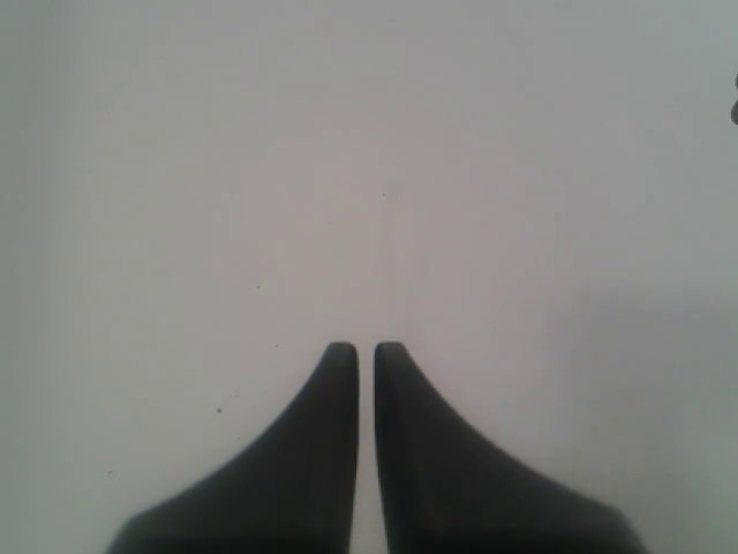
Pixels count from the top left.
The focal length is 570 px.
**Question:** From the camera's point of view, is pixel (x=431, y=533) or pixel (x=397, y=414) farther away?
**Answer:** Pixel (x=397, y=414).

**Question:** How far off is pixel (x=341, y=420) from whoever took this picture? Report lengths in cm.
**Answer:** It's about 9 cm away.

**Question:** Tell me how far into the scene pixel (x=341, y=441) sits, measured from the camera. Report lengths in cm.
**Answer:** About 8 cm from the camera.

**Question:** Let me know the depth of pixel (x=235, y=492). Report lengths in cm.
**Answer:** 6 cm.

